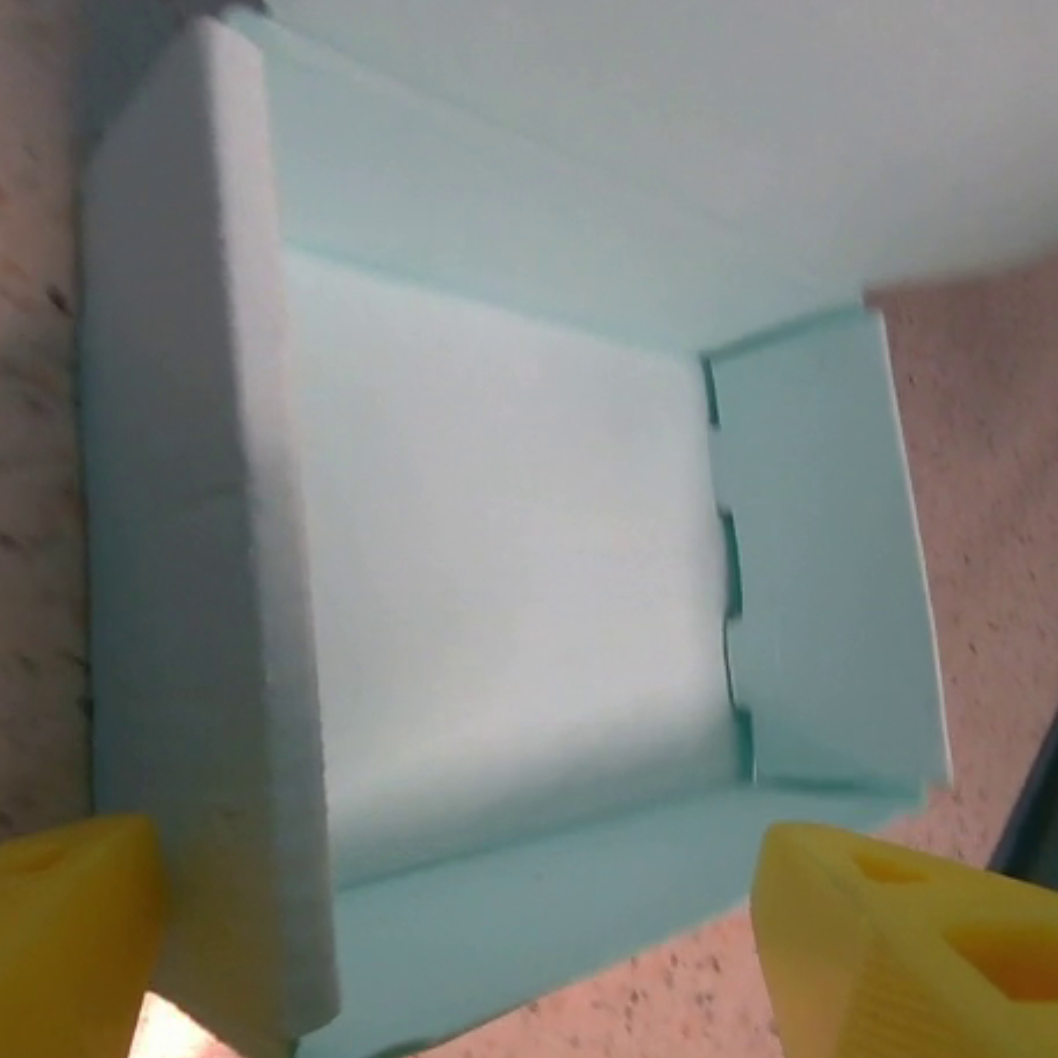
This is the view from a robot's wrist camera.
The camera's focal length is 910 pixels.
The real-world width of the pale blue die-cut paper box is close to 11.2 cm.
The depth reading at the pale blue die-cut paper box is 15.9 cm.
